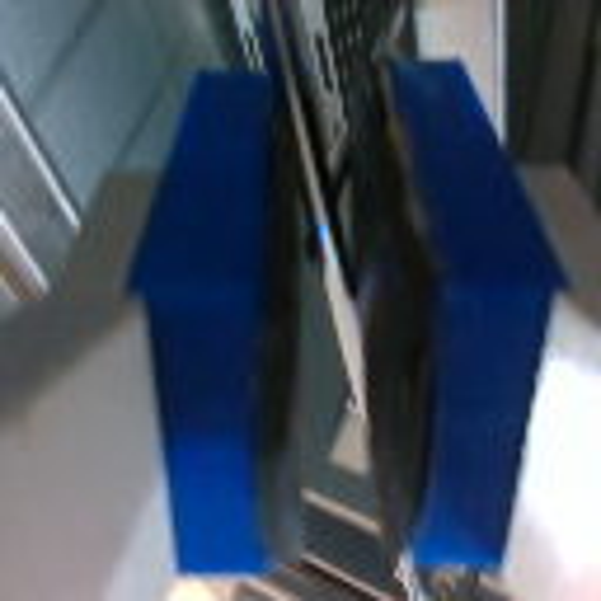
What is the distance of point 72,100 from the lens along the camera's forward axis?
14.5cm

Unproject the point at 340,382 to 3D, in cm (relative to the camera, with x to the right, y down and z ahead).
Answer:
(1.2, 1.9, 17.3)

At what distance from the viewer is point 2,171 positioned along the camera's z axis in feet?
0.385

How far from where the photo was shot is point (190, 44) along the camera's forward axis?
0.176m

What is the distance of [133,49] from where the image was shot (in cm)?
15.9

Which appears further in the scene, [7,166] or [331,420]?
[331,420]

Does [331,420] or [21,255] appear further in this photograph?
[331,420]

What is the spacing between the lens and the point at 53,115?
14.1cm

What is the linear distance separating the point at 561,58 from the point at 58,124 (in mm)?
162

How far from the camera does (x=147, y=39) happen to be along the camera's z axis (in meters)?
0.163

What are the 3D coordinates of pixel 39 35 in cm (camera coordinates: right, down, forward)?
(-6.2, -4.7, 13.8)

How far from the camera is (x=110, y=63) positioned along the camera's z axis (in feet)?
0.504

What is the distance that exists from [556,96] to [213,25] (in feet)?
0.375

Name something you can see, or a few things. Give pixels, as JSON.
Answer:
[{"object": "thin pale bar", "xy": [345, 293]}]

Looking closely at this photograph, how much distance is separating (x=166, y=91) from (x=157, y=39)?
11 mm

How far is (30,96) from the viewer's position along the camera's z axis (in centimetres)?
13.7
